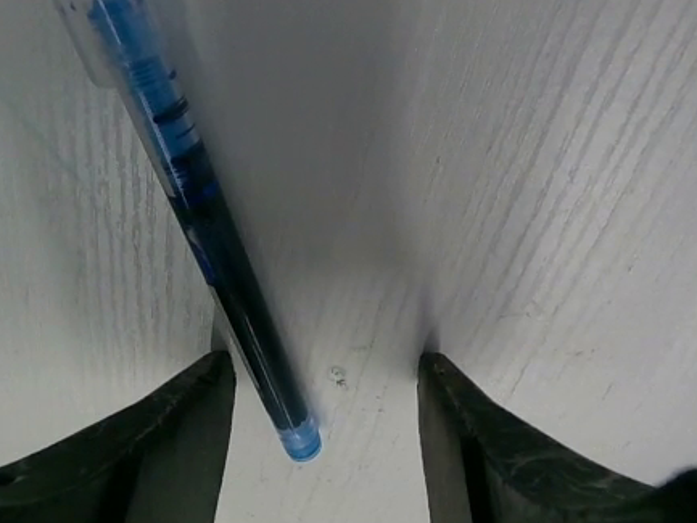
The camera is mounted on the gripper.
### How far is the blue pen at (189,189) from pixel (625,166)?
roughly 8.1 centimeters

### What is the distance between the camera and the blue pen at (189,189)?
Close to 11.5 centimeters.

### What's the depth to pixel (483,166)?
It's roughly 11.9 centimeters from the lens.

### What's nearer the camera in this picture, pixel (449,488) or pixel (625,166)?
The nearer one is pixel (449,488).

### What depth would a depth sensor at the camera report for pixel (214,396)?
Close to 12.7 centimeters.

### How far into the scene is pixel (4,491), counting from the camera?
Roughly 6.7 centimeters from the viewpoint.

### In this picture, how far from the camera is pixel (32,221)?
12.7 centimeters from the camera.

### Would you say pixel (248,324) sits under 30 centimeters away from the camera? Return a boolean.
true

